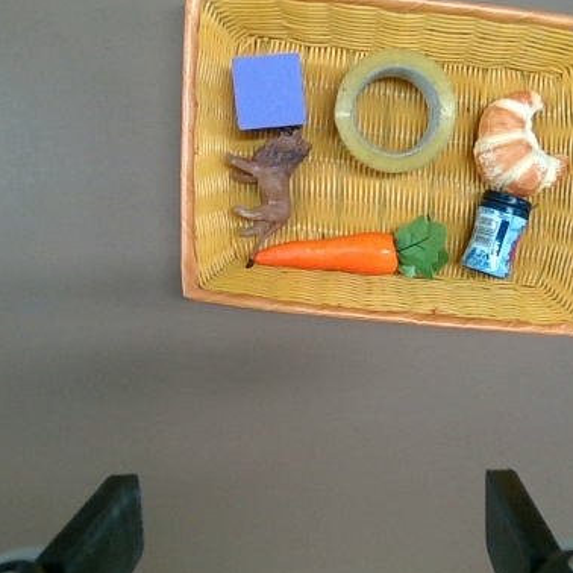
In which horizontal direction in the image should the gripper be moved to increase its clearance from the tape?
Answer: left
With the croissant held still, would the gripper need to move right to line up with it? Write 1 for yes and 0 for no.
Answer: 1
Moving the brown figurine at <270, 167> horizontally to reach the tape: right or left?
Answer: right
Please say whether the croissant appears left or right of the purple cube at <267, 82> in the photo.
Answer: right
